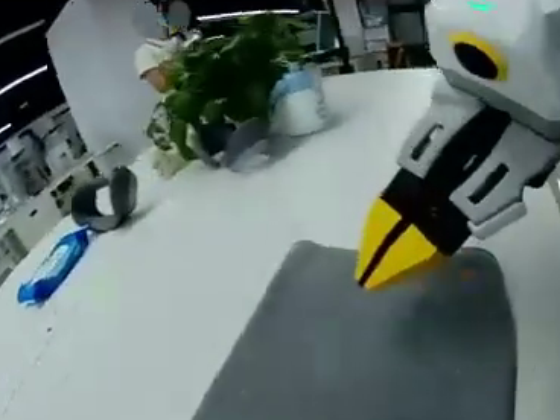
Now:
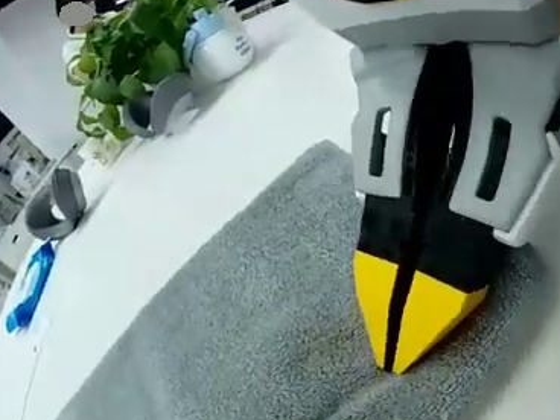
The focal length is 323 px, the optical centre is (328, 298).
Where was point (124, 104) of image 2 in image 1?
[197, 125]
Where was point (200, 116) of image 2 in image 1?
[268, 163]
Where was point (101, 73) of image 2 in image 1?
[188, 88]
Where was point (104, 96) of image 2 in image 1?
[181, 111]
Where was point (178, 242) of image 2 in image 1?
[247, 279]
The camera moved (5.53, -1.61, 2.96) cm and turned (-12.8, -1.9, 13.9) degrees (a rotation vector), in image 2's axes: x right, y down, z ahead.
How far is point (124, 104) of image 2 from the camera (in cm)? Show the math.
Same point in image 1: (197, 125)
Lens distortion: too large to triangulate
Depth ≈ 42.6 cm
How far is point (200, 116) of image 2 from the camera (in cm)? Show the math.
Same point in image 1: (268, 163)
Lens distortion: too large to triangulate
Depth ≈ 42.5 cm
